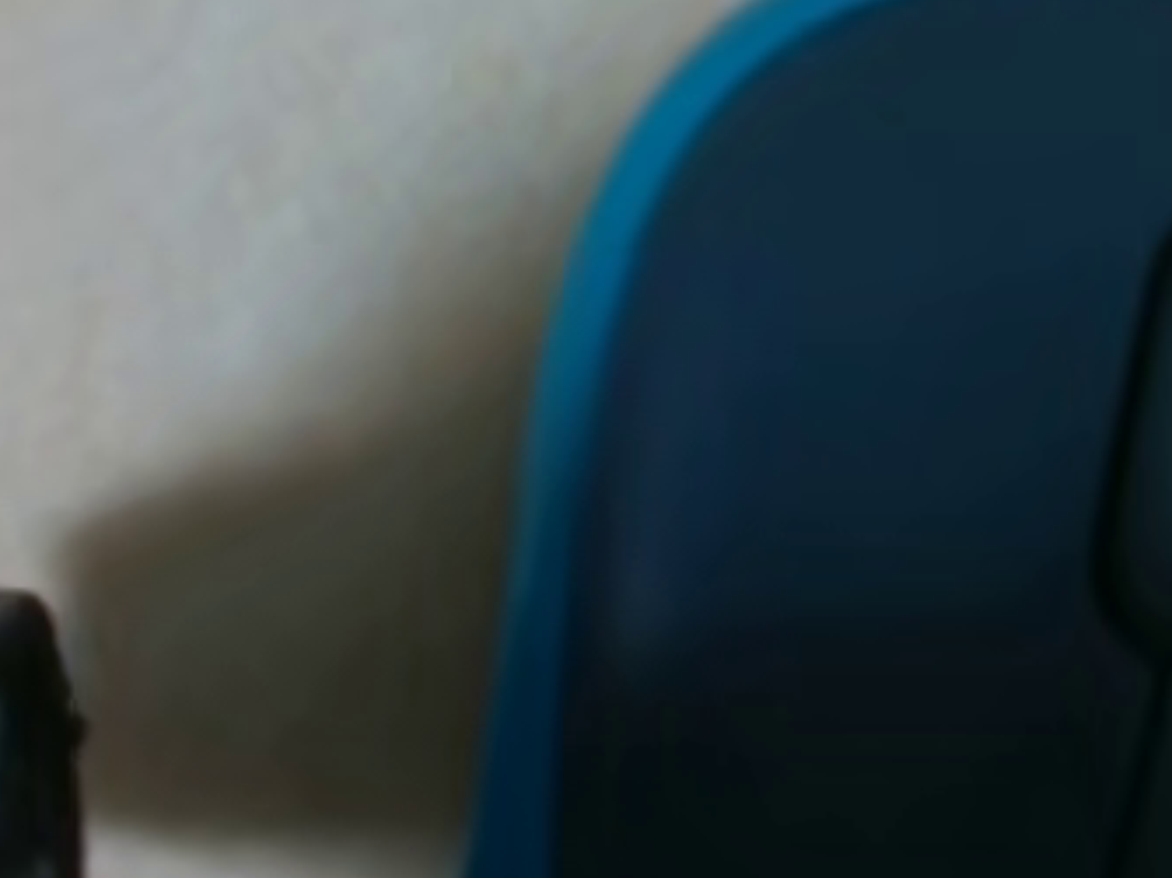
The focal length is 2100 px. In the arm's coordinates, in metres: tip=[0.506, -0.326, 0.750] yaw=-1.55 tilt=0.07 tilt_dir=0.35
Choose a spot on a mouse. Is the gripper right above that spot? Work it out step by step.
Mouse: at (1114, 508)
Spot straight below the gripper: (878, 747)
Gap right in the picture: about 0.010 m
Gap up in the picture: about 0.023 m
Picture right, in the arm's axes = (cos(yaw), sin(yaw)) = (cos(-1.55), sin(-1.55)) = (0.021, -1.000)
Picture up, in the arm's axes = (-sin(yaw), cos(yaw)) = (1.000, 0.021)
Move = gap right * picture right + gap up * picture up = 0.010 * (0.021, -1.000) + 0.023 * (1.000, 0.021) = (0.023, -0.010) m
Target = tip + move = (0.506, -0.326) + (0.023, -0.010) = (0.529, -0.336) m
Distance to move = sqrt(0.023^2 + (-0.010)^2) = 0.025 m
Lined up (within 0.02 m)? 0.025 >= 0.02, so no
